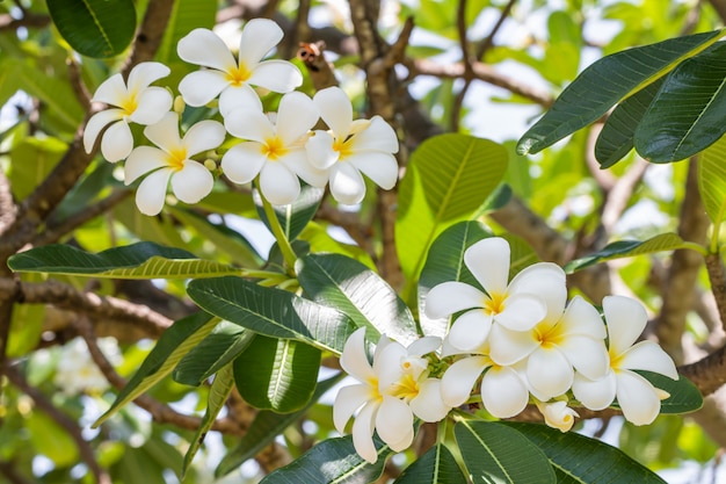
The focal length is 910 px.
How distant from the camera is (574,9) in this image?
2.43m

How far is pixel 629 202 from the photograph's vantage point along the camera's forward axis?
2244 mm

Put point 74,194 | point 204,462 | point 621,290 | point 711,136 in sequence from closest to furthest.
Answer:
point 711,136 → point 74,194 → point 621,290 → point 204,462

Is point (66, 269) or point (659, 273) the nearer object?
point (66, 269)

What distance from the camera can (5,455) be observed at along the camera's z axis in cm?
256

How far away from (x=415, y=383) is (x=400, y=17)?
2.09 meters

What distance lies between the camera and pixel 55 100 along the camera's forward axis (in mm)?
1536

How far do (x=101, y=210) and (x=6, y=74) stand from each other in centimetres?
26

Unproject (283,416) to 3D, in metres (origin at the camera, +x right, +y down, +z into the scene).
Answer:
(-0.10, 0.21, 1.12)

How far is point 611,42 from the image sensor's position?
2188 mm

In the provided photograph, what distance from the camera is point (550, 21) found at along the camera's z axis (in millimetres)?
2227

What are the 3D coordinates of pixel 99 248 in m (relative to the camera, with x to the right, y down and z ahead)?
(-0.64, 0.02, 2.21)

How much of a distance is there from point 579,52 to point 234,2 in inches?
32.1

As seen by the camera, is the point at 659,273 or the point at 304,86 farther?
the point at 659,273

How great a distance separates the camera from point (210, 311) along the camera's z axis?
0.81 metres

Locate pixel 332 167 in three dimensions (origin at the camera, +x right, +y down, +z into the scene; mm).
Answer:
(-27, -66, 810)

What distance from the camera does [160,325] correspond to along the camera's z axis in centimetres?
143

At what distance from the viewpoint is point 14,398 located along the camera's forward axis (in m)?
2.38

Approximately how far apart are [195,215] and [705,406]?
34.7 inches

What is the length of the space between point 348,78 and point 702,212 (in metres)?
1.48

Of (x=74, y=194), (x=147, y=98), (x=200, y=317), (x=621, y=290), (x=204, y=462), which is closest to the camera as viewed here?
(x=147, y=98)

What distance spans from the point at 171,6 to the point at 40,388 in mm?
1428

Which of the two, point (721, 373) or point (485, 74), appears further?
point (485, 74)
